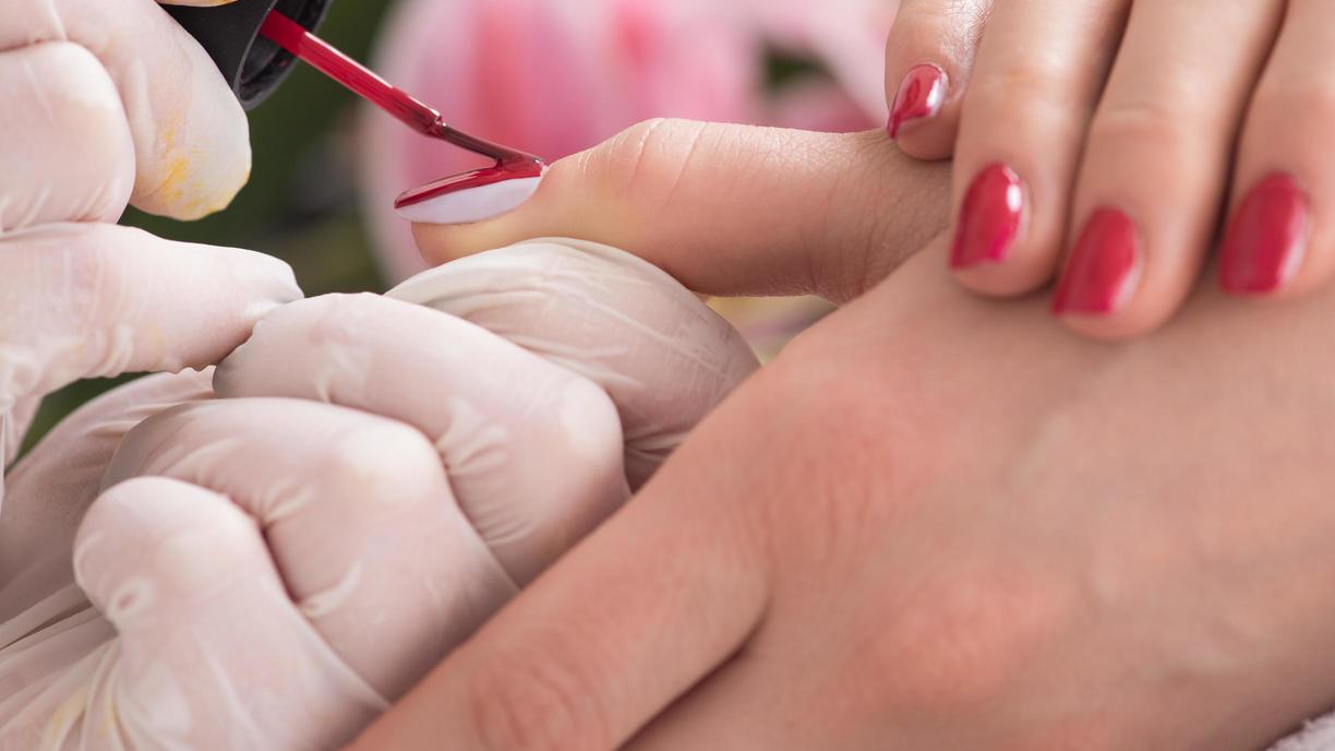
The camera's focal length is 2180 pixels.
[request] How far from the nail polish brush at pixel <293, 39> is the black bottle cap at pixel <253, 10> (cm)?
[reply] That's roughly 0.8 cm.
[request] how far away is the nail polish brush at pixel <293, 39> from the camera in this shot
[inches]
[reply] The nail polish brush at pixel <293, 39> sits about 8.6 in away.
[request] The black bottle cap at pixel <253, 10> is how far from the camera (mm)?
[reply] It's 212 mm away.
